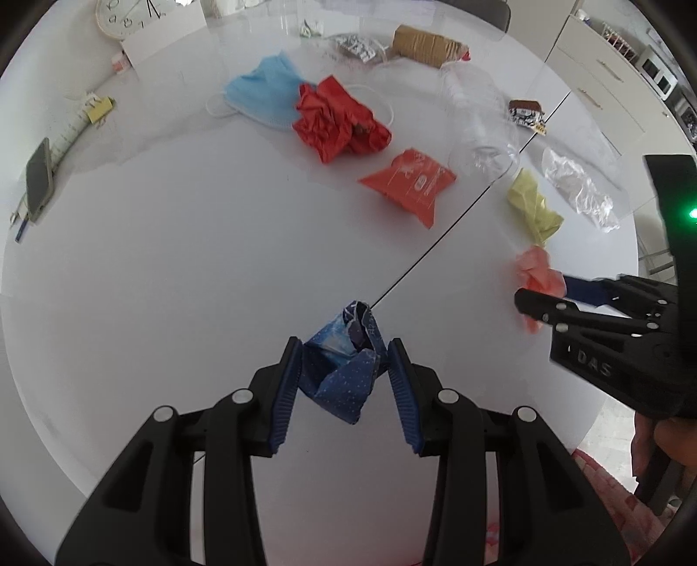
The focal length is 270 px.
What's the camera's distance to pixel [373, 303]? Approximately 6.6 in.
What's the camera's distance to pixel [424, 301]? Approximately 6.7 in.
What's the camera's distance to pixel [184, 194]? Approximately 7.5 in.
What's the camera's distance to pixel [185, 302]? Approximately 6.5 in.
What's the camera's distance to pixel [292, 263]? Approximately 6.9 in.
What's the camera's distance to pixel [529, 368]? Approximately 6.2 in.
